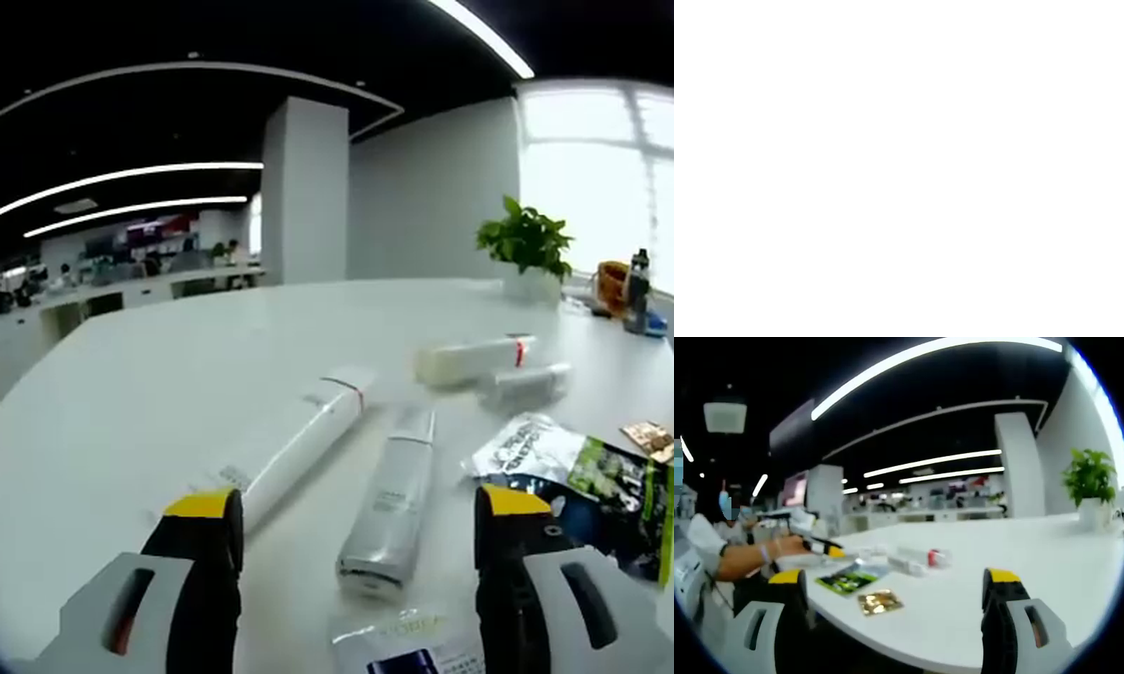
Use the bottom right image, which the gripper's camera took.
the gold packet at pixel x=879, y=602 distance to camera: 22 cm
the point at x=858, y=439 distance from lens: 346 cm
estimated 3D distance, the point at x=880, y=583 to the gold packet at pixel x=879, y=602: 8 cm
